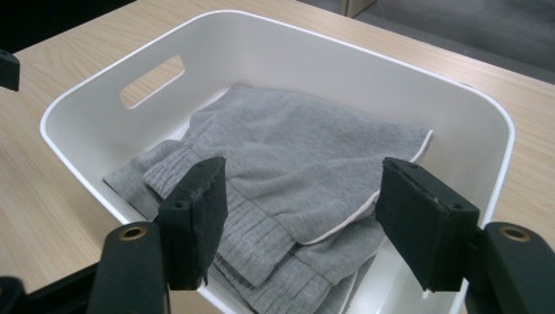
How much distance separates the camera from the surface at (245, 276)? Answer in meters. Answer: 0.185 m
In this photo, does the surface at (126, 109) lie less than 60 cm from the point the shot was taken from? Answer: Yes
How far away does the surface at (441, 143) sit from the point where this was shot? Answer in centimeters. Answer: 22.7 cm
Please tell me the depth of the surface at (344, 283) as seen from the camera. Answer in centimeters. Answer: 19.2 cm
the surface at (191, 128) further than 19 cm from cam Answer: Yes
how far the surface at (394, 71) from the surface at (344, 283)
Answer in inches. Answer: 6.4 in
